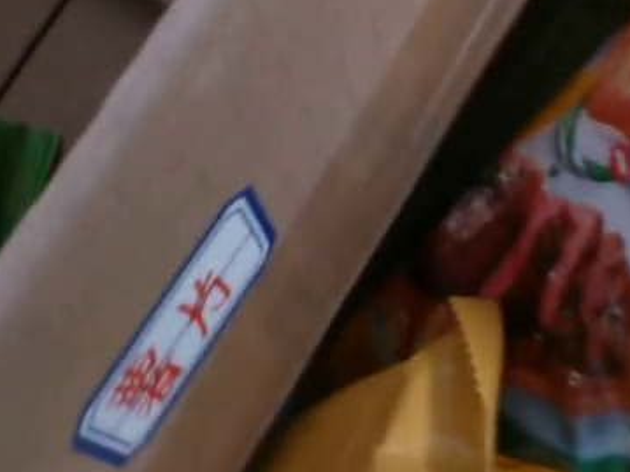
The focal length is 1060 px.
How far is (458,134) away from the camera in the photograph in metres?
0.260

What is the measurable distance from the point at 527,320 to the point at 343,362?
4.8cm

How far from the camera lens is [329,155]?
0.157 m

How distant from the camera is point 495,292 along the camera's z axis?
19.6cm

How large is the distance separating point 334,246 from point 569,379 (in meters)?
0.048

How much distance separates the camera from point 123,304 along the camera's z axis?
0.121 m

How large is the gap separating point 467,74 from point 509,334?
0.163 ft

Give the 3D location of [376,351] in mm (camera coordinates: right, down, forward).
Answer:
(13, 24, 216)

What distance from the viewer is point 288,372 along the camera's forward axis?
19.8cm

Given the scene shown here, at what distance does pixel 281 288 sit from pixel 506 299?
0.047 meters

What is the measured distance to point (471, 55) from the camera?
19.9cm

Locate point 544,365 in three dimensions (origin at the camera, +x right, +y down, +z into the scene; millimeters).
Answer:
(42, 24, 191)

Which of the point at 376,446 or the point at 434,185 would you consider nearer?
the point at 376,446

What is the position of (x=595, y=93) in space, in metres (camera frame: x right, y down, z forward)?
(0.049, -0.025, 0.187)

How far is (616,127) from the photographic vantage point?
0.180 m

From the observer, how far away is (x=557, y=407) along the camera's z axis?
0.629 ft

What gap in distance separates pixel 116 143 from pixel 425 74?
86 mm

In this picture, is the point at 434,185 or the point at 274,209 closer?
the point at 274,209

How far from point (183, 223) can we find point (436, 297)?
9.2 cm

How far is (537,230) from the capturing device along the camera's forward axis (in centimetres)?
18.7

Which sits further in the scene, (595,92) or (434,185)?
(434,185)
